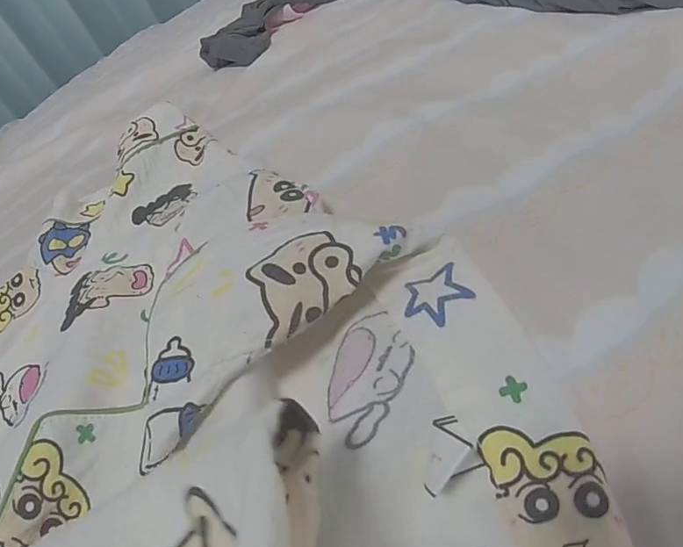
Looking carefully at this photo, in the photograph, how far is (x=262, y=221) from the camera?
19.7cm

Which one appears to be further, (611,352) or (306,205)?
(306,205)

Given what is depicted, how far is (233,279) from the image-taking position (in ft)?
0.54

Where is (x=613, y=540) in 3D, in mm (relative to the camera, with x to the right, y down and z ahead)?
(69, 60, 92)

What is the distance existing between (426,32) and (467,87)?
0.383 feet

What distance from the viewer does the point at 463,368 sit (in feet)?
0.44

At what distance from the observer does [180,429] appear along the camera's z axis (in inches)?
5.38

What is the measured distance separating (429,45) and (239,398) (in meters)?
0.30

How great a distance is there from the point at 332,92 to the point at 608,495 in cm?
28.9

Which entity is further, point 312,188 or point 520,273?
point 312,188

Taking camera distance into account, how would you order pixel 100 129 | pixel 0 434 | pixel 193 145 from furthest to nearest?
1. pixel 100 129
2. pixel 193 145
3. pixel 0 434

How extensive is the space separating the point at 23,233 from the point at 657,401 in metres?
0.45

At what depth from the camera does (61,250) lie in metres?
0.27

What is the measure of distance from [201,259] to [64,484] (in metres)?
0.10

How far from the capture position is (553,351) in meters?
0.14

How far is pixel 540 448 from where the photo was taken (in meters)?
0.11

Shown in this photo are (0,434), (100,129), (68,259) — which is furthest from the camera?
(100,129)

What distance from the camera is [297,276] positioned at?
157 mm

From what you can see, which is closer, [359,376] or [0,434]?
[359,376]

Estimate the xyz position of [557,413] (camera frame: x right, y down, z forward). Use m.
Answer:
(0.061, 0.036, 0.120)

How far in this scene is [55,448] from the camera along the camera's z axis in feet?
0.45

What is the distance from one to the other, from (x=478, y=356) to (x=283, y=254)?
0.07 metres

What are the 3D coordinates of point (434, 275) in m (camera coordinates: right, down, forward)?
(0.032, 0.000, 0.160)
